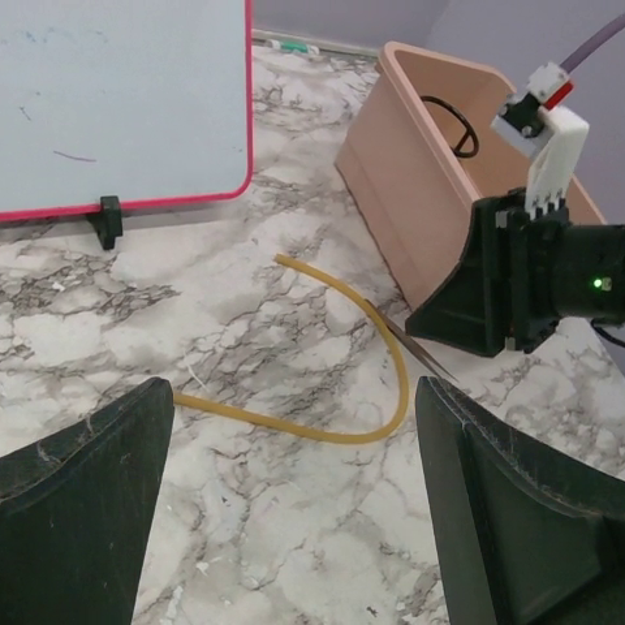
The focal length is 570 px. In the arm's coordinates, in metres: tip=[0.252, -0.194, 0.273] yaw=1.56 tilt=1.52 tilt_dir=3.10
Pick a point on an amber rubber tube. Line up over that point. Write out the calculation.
Amber rubber tube: pixel (332, 436)
Spot straight below the gripper: (99, 583)
Error right in the image ≈ 0.159 m
Error up in the image ≈ 0.127 m
Image right, in the arm's axes = (cos(yaw), sin(yaw)) = (cos(1.56), sin(1.56)) = (0.011, 1.000)
Image up, in the arm's axes = (-sin(yaw), cos(yaw)) = (-1.000, 0.011)
Move = error right * image right + error up * image up = 0.159 * (0.011, 1.000) + 0.127 * (-1.000, 0.011) = (-0.125, 0.160) m
Target = tip + move = (0.252, -0.194) + (-0.125, 0.160) = (0.127, -0.034) m
Distance to move = sqrt((-0.125)^2 + 0.160^2) = 0.203 m
Lined up before moving (within 0.02 m)? 0.203 >= 0.02, so no
